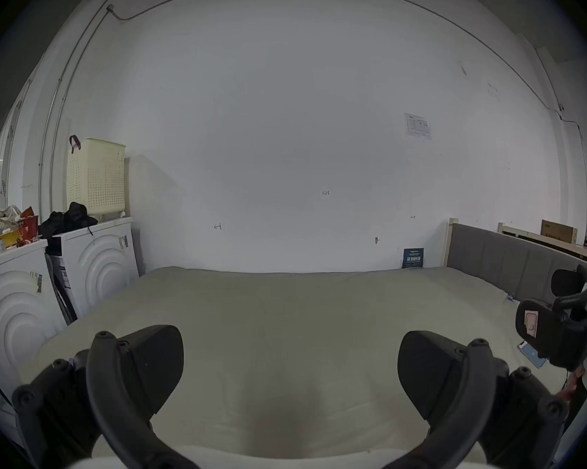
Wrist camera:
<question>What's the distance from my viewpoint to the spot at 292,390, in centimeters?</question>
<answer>35.9 cm</answer>
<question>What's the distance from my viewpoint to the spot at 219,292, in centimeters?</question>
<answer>83.4 cm</answer>
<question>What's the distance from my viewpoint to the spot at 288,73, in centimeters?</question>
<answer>95.6 cm</answer>
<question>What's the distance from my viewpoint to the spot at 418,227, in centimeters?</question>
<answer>116.3 cm</answer>
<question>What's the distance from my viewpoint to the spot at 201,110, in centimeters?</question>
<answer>98.3 cm</answer>
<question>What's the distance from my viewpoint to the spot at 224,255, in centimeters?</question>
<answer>115.2 cm</answer>
